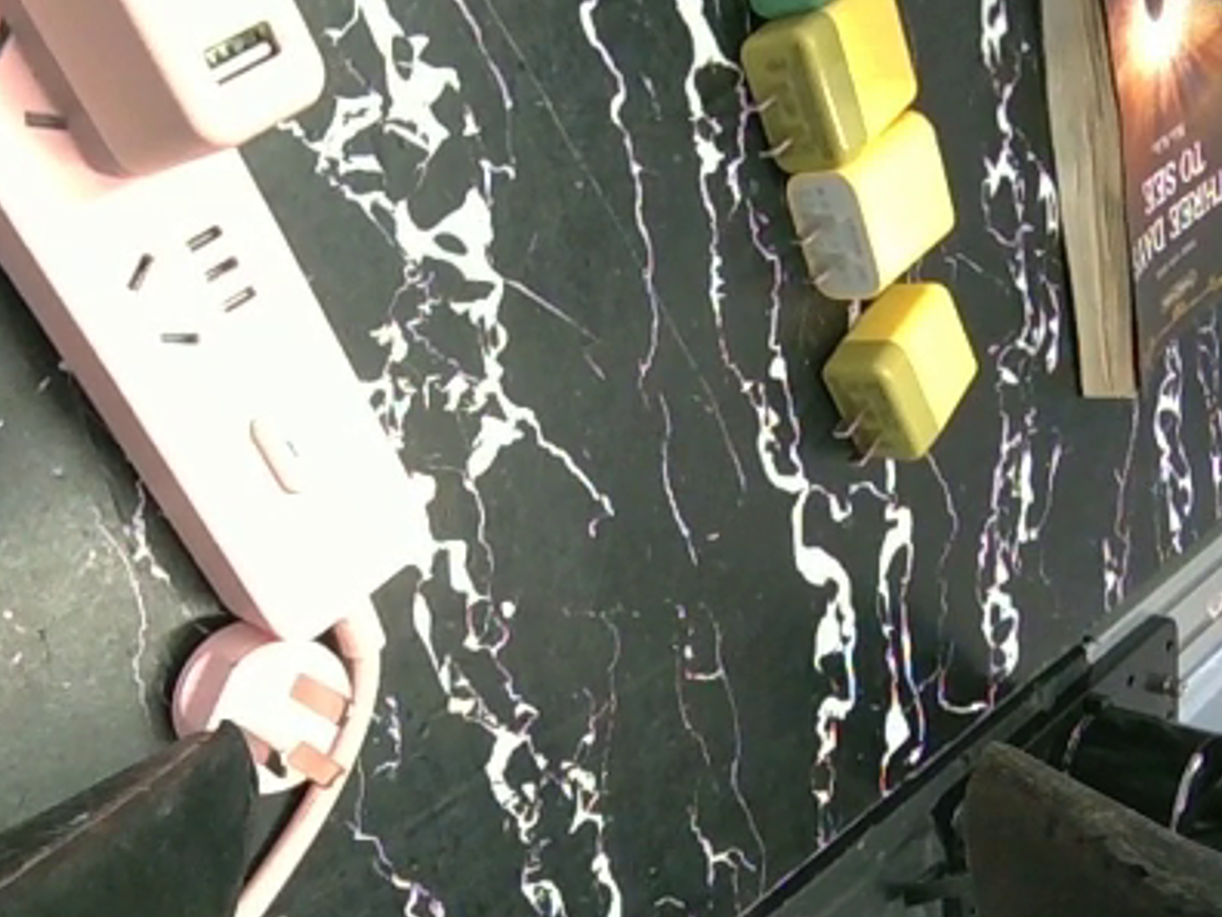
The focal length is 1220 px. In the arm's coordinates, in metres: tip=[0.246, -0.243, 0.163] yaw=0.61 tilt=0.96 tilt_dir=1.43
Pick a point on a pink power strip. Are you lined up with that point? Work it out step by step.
Pink power strip: pixel (162, 282)
Going straight down, the gripper lands at: (125, 576)
Offset right in the image ≈ 0.002 m
Offset up in the image ≈ 0.060 m
Image right, in the arm's axes = (cos(yaw), sin(yaw)) = (cos(0.61), sin(0.61)) = (0.820, 0.573)
Image up, in the arm's axes = (-sin(yaw), cos(yaw)) = (-0.573, 0.820)
Move = offset right × image right + offset up × image up = 0.002 × (0.820, 0.573) + 0.060 × (-0.573, 0.820) = (-0.033, 0.050) m
New position = tip + move = (0.246, -0.243) + (-0.033, 0.050) = (0.213, -0.193) m
Distance to move = √((-0.033)² + 0.050²) = 0.060 m
Lined up (within 0.02 m)? 0.060 ≥ 0.02, so no
